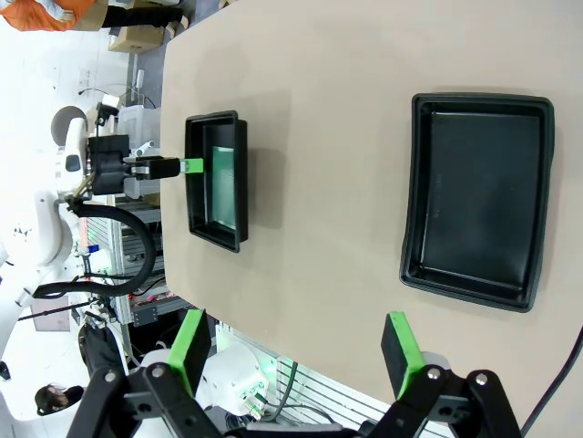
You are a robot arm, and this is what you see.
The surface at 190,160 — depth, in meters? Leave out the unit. 0.480
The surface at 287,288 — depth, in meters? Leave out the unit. 0.474
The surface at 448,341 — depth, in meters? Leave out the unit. 0.316
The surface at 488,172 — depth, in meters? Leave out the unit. 0.270
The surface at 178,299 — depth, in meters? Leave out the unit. 1.838
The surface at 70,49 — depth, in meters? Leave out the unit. 2.281
